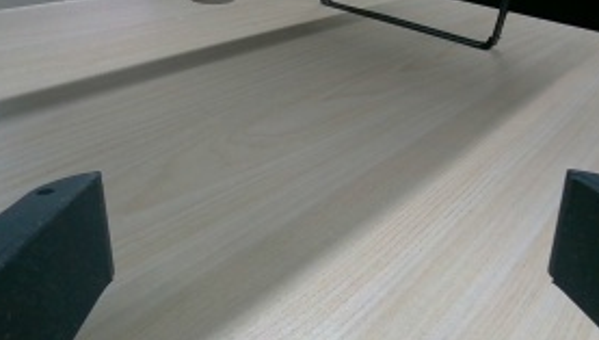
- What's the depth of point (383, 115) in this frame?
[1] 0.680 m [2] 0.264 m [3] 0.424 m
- 2
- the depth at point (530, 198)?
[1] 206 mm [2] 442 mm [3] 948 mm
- 1
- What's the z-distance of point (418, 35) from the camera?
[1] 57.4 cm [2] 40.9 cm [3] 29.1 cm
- 2
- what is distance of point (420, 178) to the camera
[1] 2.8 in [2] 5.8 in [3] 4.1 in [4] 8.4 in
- 4
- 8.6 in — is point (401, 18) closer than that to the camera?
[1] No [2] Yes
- 1
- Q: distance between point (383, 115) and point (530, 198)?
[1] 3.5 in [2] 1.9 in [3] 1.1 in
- 1
